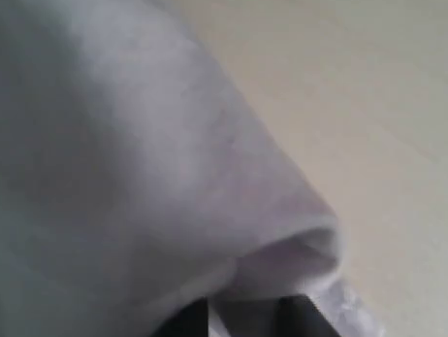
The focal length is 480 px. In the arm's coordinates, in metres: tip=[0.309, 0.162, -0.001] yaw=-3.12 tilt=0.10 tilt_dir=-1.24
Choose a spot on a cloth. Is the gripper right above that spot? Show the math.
Cloth: pixel (112, 186)
Spot straight below the gripper: (238, 317)
Offset right in the image ≈ -0.032 m
Offset up in the image ≈ 0.032 m
Image right, in the arm's axes = (cos(yaw), sin(yaw)) = (cos(-3.12), sin(-3.12)) = (-1.000, -0.022)
Image up, in the arm's axes = (-sin(yaw), cos(yaw)) = (0.022, -1.000)
Move = offset right × image right + offset up × image up = -0.032 × (-1.000, -0.022) + 0.032 × (0.022, -1.000) = (0.033, -0.031) m
Goal = tip + move = (0.309, 0.162) + (0.033, -0.031) = (0.342, 0.131) m
Distance to move = √(0.033² + (-0.031)²) = 0.045 m
Lined up (within 0.02 m)? 0.045 ≥ 0.02, so no
